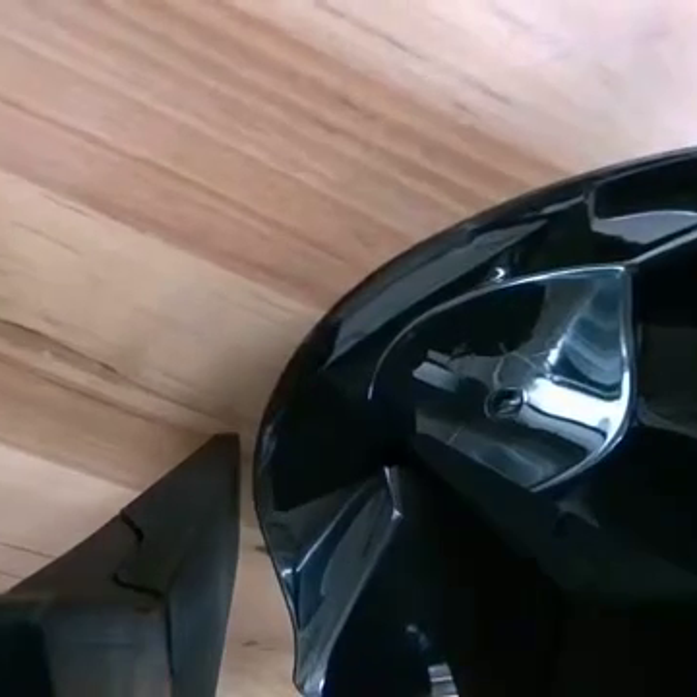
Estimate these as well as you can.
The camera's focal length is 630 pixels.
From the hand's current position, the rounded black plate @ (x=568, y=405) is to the right.
